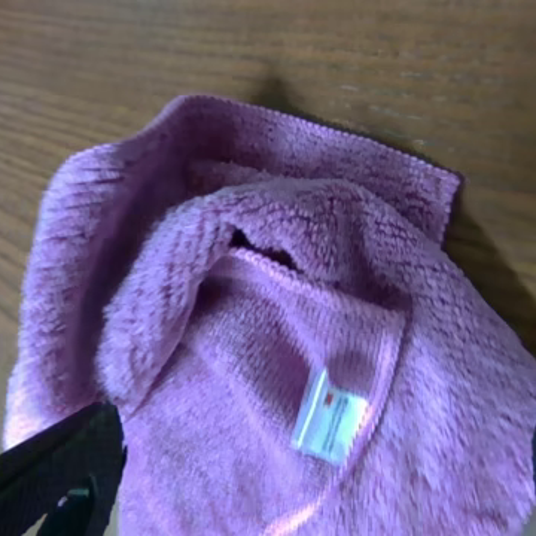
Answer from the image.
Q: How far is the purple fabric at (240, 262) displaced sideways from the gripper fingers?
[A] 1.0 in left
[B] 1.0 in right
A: A
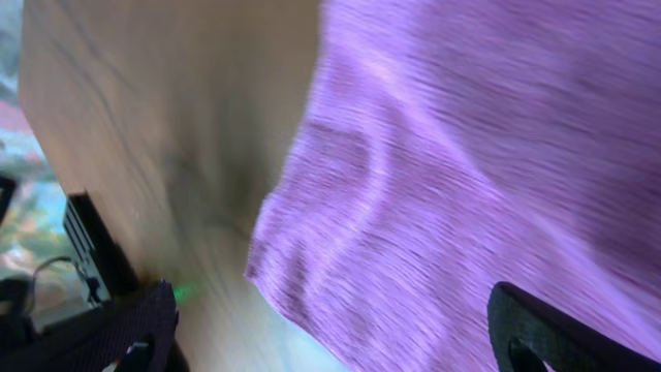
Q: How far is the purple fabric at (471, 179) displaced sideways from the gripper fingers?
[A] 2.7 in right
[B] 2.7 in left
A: A
